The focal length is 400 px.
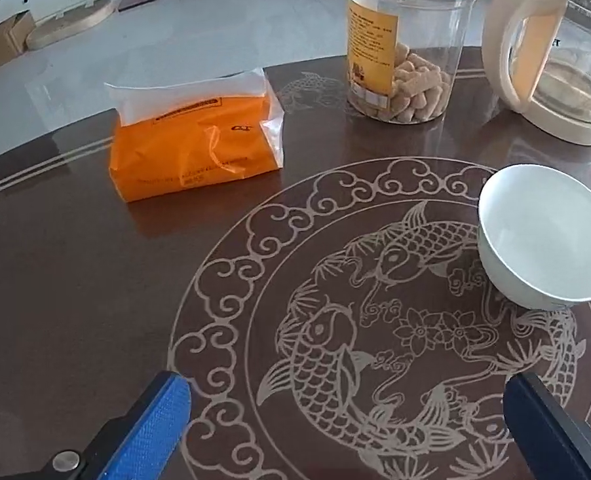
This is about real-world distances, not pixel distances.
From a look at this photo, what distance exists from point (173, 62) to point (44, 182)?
4.381 feet

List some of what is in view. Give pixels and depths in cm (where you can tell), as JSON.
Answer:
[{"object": "glass kettle", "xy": [582, 49]}, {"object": "dark table", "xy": [12, 311], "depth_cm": 29.0}, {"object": "orange tissue pack", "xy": [195, 141], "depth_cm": 31.2}, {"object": "clear snack jar", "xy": [408, 36]}]

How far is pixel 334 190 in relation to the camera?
1.078 feet

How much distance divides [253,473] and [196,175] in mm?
229

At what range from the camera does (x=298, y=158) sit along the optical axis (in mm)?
354

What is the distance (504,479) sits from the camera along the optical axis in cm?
18.9

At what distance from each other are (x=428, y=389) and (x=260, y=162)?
219mm

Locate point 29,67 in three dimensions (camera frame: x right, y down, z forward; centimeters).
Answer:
(-153.4, -98.5, 177.1)

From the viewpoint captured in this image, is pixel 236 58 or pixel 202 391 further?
pixel 236 58

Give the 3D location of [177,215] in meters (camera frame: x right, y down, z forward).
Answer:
(-0.099, -0.021, 0.328)

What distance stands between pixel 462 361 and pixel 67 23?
2577mm

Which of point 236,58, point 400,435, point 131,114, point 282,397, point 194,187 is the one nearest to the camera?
point 400,435

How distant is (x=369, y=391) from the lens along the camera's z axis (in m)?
0.234

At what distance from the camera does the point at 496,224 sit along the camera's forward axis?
256 millimetres

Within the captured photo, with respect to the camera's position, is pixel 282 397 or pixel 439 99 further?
pixel 439 99

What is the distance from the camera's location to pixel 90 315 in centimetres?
28.2

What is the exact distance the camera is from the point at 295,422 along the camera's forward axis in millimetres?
227

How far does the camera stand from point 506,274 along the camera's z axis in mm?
215
